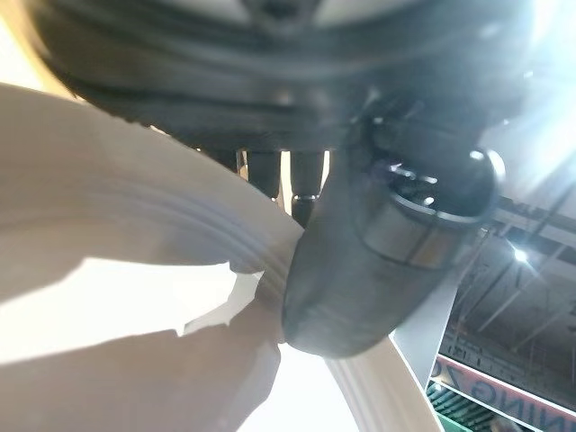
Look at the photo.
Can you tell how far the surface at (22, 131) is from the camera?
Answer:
85 millimetres, roughly.
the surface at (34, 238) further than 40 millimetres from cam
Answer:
yes
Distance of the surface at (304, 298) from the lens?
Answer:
Looks like 76 millimetres.
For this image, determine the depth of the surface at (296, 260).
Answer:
Around 79 millimetres.
